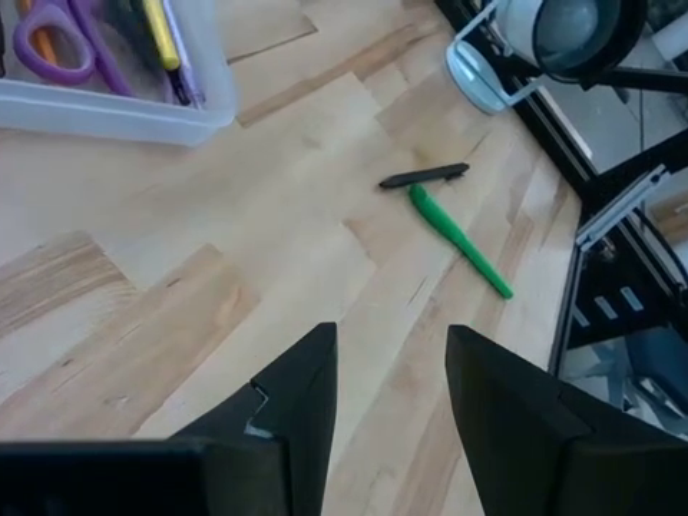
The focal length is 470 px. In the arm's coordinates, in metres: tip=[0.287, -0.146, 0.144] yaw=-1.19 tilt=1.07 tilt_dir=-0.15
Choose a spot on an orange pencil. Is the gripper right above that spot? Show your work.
Orange pencil: at (42, 43)
Going straight down, the gripper lands at: (150, 424)
Error right in the picture ≈ -0.092 m
Error up in the picture ≈ 0.167 m
Picture right, in the arm's axes = (cos(yaw), sin(yaw)) = (cos(-1.19), sin(-1.19)) = (0.372, -0.928)
Picture up, in the arm's axes = (-sin(yaw), cos(yaw)) = (0.928, 0.372)
Move = error right * picture right + error up * picture up = -0.092 * (0.372, -0.928) + 0.167 * (0.928, 0.372) = (0.121, 0.148) m
Target = tip + move = (0.287, -0.146) + (0.121, 0.148) = (0.408, 0.002) m
Length of the move = sqrt(0.121^2 + 0.148^2) = 0.191 m
Lined up (within 0.02 m)? 0.191 >= 0.02, so no
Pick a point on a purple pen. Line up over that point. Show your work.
Purple pen: at (195, 92)
Going straight down, the gripper lands at: (150, 424)
Error right in the picture ≈ -0.018 m (as if seen from straight overhead; perspective puts the point's pixel right of the landing spot)
Error up in the picture ≈ 0.185 m
Picture right, in the arm's axes = (cos(yaw), sin(yaw)) = (cos(-1.19), sin(-1.19)) = (0.372, -0.928)
Picture up, in the arm's axes = (-sin(yaw), cos(yaw)) = (0.928, 0.372)
Move = error right * picture right + error up * picture up = -0.018 * (0.372, -0.928) + 0.185 * (0.928, 0.372) = (0.165, 0.086) m
Target = tip + move = (0.287, -0.146) + (0.165, 0.086) = (0.452, -0.060) m
Length of the move = sqrt(0.165^2 + 0.086^2) = 0.186 m
Already lined up (within 0.02 m)? 0.186 >= 0.02, so no
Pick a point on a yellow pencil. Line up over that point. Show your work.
Yellow pencil: at (166, 48)
Going straight down, the gripper lands at: (150, 424)
Error right in the picture ≈ -0.040 m (as if seen from straight overhead; perspective puts the point's pixel right of the landing spot)
Error up in the picture ≈ 0.200 m
Picture right, in the arm's axes = (cos(yaw), sin(yaw)) = (cos(-1.19), sin(-1.19)) = (0.372, -0.928)
Picture up, in the arm's axes = (-sin(yaw), cos(yaw)) = (0.928, 0.372)
Move = error right * picture right + error up * picture up = -0.040 * (0.372, -0.928) + 0.200 * (0.928, 0.372) = (0.171, 0.112) m
Target = tip + move = (0.287, -0.146) + (0.171, 0.112) = (0.458, -0.034) m
Length of the move = sqrt(0.171^2 + 0.112^2) = 0.204 m
Already lined up (within 0.02 m)? 0.204 >= 0.02, so no
